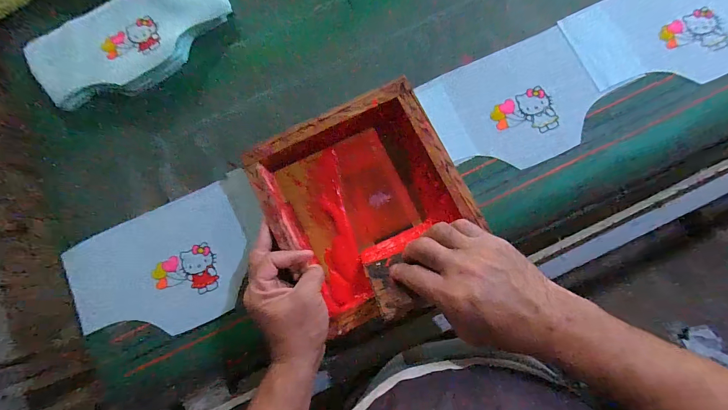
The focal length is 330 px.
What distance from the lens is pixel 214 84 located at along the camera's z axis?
0.503 m

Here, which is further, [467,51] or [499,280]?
[467,51]

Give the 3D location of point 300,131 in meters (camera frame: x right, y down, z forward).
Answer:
(-0.081, -0.093, 0.418)

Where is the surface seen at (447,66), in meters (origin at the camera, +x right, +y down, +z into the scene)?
(0.119, -0.196, 0.463)

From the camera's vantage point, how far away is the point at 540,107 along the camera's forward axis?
44.8cm

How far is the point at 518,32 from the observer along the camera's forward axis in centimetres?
46.7

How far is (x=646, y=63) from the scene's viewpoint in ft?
1.467

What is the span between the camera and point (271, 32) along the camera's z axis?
506mm

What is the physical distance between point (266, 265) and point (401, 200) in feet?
0.639

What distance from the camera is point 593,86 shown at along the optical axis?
44.7 centimetres

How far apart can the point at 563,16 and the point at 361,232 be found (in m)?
0.420

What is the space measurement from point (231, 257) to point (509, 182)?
390 mm

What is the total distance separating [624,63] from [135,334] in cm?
74.5

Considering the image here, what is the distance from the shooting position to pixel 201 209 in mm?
448

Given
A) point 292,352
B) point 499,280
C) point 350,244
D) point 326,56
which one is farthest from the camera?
point 326,56

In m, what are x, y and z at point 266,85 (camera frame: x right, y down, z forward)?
(-0.156, -0.192, 0.527)

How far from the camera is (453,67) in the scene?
45.9cm

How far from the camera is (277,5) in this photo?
494 mm

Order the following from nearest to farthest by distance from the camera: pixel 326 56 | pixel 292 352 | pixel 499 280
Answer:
pixel 499 280 < pixel 292 352 < pixel 326 56

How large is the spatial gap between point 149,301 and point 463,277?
40.4 centimetres

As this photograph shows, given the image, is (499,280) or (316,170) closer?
(499,280)

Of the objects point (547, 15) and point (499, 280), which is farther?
point (547, 15)

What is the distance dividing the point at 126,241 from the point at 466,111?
19.56 inches
